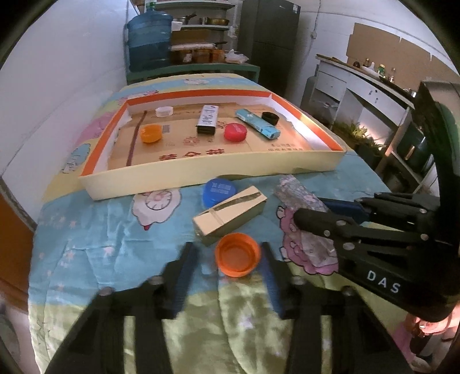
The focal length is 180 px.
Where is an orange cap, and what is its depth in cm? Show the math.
Pixel: (238, 255)
Opposite edges: (221, 238), (252, 270)
Span in pixels = sqrt((252 - 221)^2 + (270 - 238)^2) = 45 px
Physical span ≈ 3.1 cm
Distance from the camera = focal length * physical span / span in pixels = 180 * 3.1 / 45 = 12.4 cm
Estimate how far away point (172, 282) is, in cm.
8.3
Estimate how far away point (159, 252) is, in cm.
12.1
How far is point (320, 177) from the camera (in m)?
0.19
